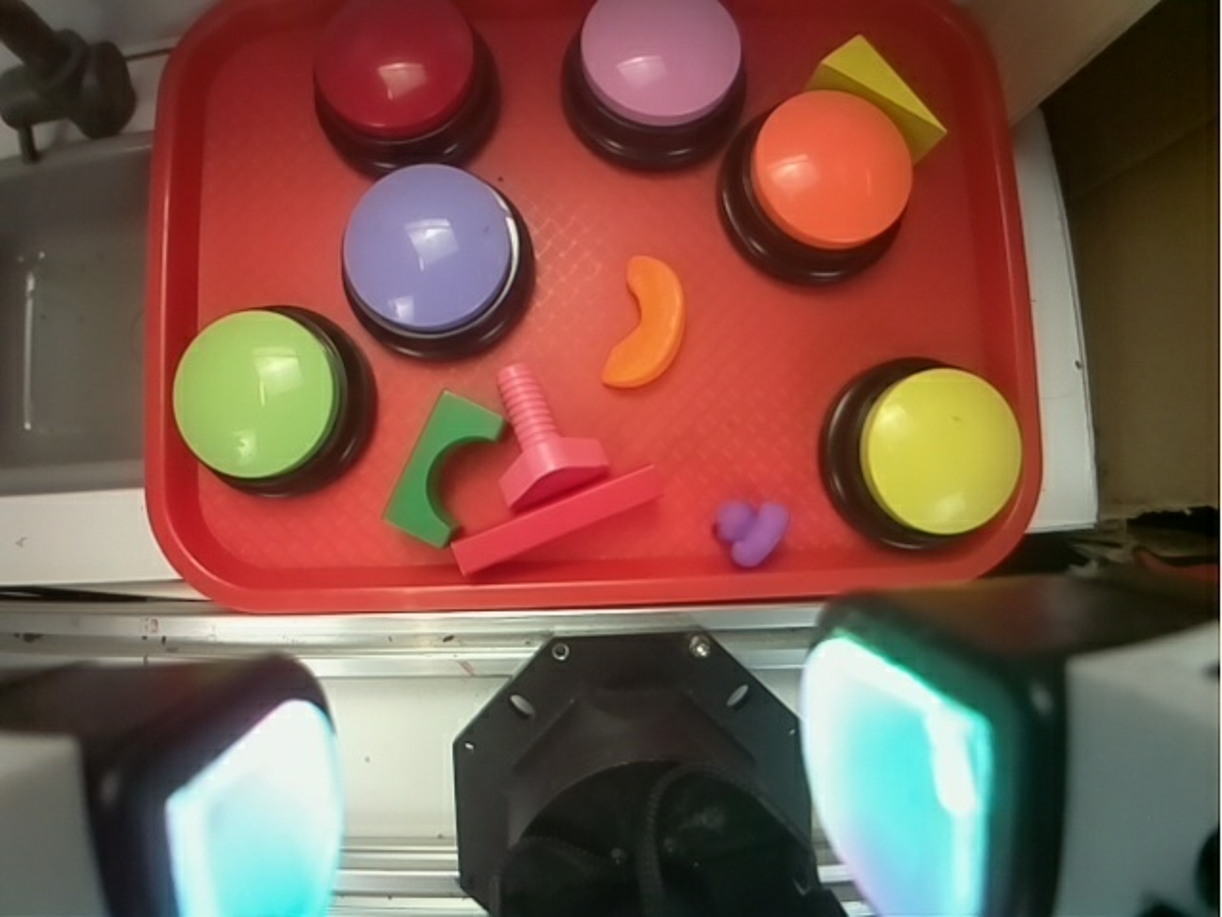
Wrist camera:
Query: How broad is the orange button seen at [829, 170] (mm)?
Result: 72 millimeters.
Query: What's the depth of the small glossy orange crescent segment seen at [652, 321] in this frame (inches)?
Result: 10.9 inches.
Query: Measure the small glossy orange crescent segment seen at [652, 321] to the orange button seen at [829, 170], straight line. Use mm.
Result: 99 millimeters.
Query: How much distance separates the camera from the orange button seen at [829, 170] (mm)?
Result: 263 millimeters.
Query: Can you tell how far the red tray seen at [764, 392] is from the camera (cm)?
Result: 29.1 centimeters.
